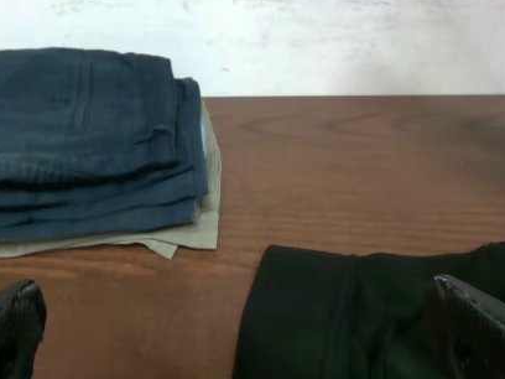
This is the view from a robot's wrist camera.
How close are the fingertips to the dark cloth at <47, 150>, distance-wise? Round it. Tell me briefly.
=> Measured from the fingertips, the dark cloth at <47, 150> is 28 centimeters away.
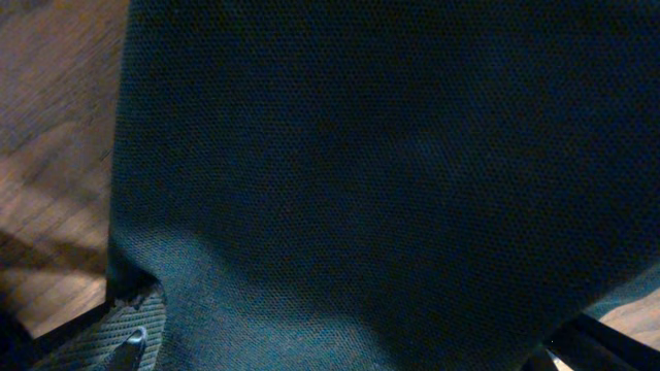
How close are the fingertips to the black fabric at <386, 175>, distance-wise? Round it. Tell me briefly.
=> Measured from the fingertips, the black fabric at <386, 175> is 4 centimeters away.
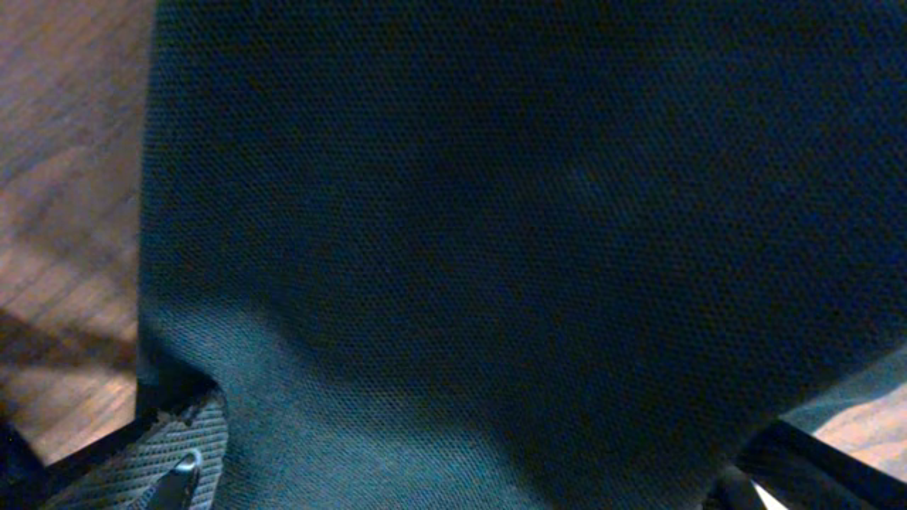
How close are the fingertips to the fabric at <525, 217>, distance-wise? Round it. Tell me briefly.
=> Measured from the fingertips, the fabric at <525, 217> is 5 centimeters away.
